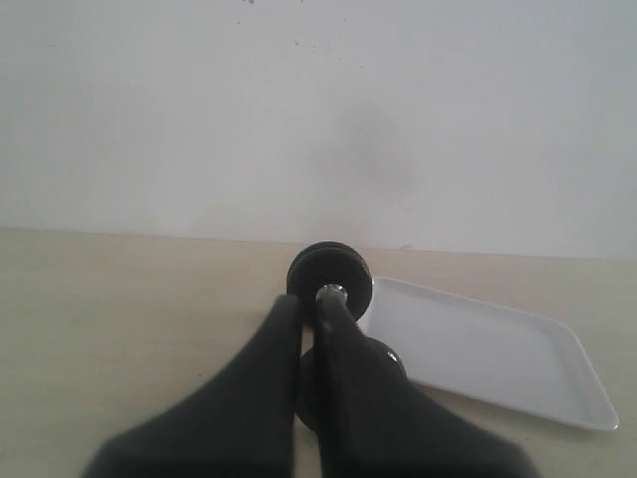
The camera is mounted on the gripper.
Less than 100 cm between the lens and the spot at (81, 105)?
yep
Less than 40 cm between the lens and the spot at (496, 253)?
nope
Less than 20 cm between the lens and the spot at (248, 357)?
yep
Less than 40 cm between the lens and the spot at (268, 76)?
nope
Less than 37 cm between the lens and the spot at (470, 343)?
nope
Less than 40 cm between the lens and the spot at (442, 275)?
nope
